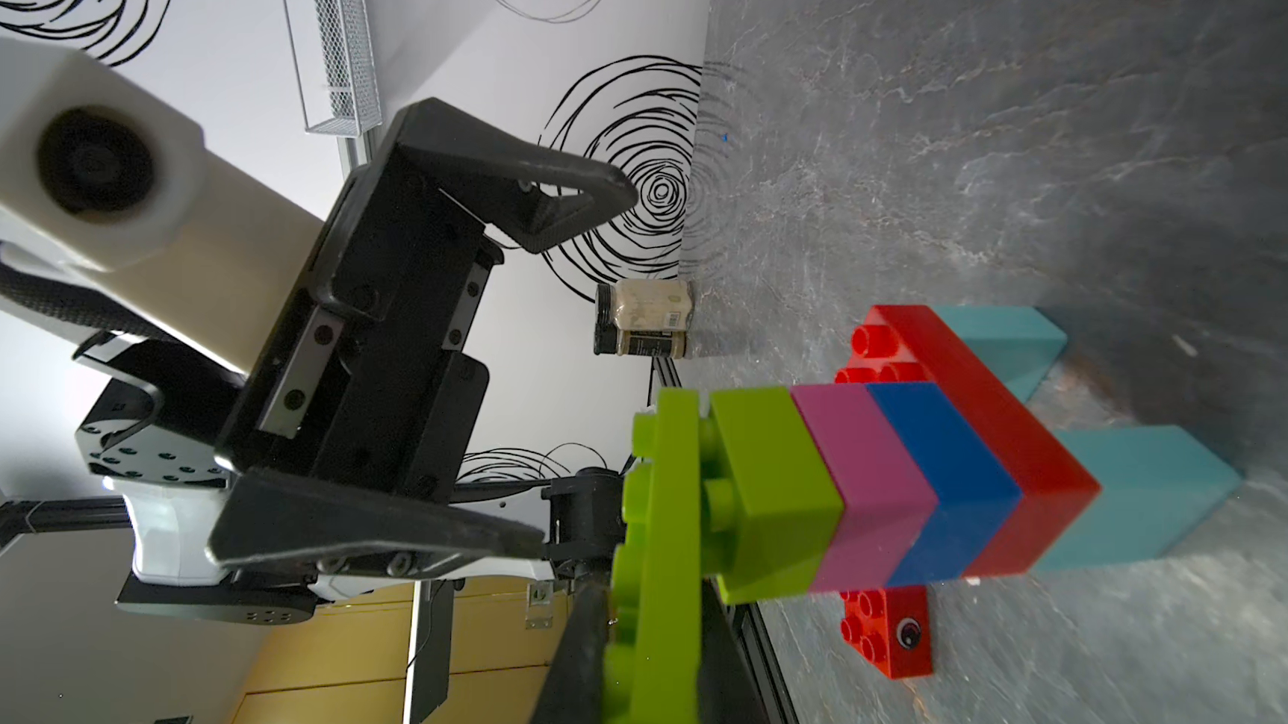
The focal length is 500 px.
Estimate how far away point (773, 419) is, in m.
0.11
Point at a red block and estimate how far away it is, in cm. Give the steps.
Location: (887, 617)
Opposite edges: (842, 637), (930, 630)
Size in the image = sqrt((930 - 842)^2 + (637 - 630)^2) = 88 px
Real size: about 3.6 cm
Depth = focal length * real size / size in the image = 500 * 3.6 / 88 = 20.5 cm
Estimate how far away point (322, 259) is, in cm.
15.7
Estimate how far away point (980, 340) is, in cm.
14.6
